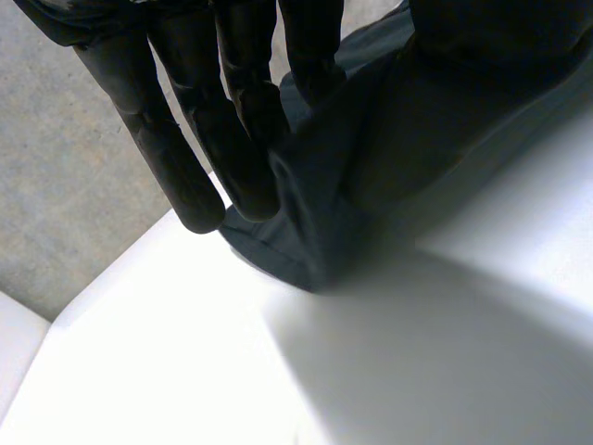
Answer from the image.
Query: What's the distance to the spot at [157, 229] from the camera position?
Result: The spot at [157, 229] sits about 61.4 cm away.
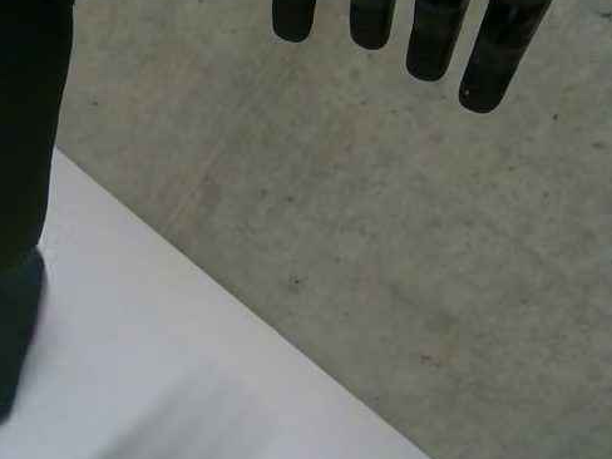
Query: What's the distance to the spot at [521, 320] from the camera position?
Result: The spot at [521, 320] sits about 64.1 cm away.
